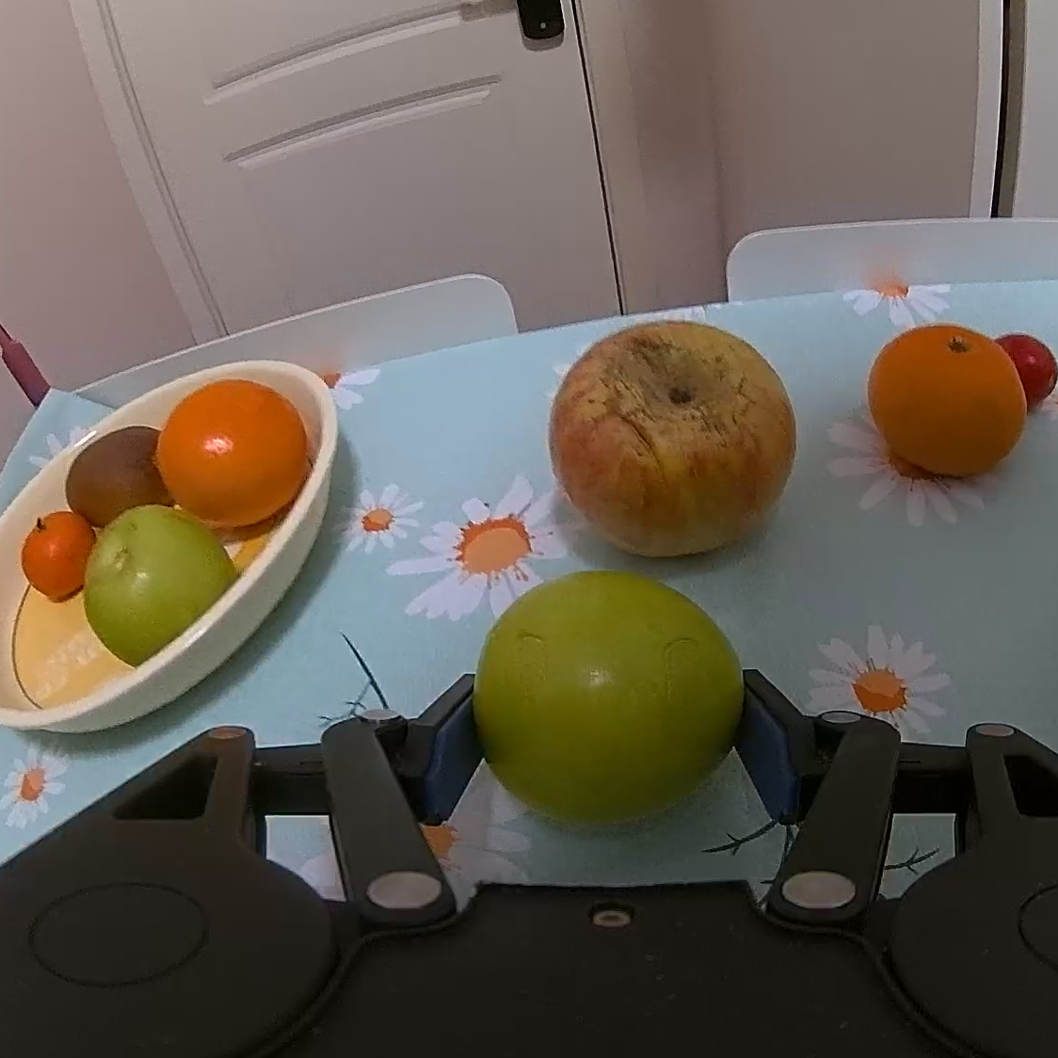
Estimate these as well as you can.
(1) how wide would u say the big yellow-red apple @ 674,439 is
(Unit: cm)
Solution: Just about 7.0 cm.
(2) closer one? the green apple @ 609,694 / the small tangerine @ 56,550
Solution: The green apple, it seems.
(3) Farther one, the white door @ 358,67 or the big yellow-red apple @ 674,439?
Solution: The white door is deeper.
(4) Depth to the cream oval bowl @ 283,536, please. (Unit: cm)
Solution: Somewhere near 19.9 cm.
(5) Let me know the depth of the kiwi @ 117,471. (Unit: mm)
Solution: I'd say 247 mm.
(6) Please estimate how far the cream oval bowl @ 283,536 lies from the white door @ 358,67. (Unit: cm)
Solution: Around 104.9 cm.
